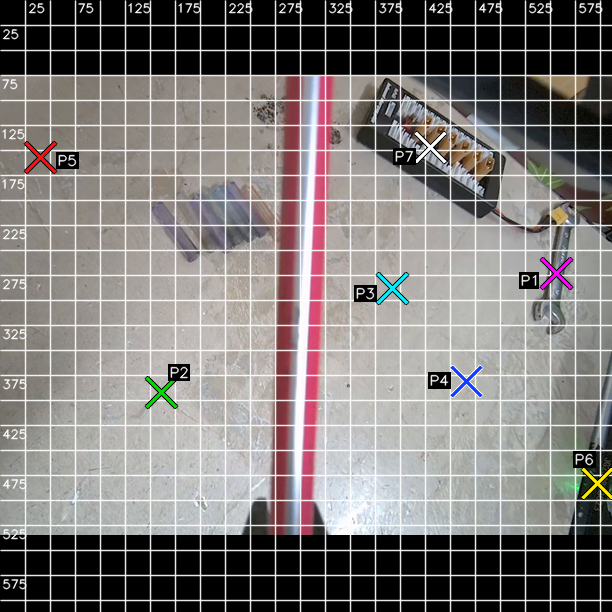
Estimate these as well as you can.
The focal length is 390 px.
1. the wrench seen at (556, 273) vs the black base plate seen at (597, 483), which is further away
the wrench
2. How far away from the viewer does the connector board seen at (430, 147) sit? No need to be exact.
0.37 m
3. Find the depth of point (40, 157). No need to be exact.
0.27 m
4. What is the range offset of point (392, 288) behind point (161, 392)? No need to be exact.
0.08 m
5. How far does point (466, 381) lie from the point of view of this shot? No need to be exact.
0.33 m
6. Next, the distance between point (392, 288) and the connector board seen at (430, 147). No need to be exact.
0.14 m
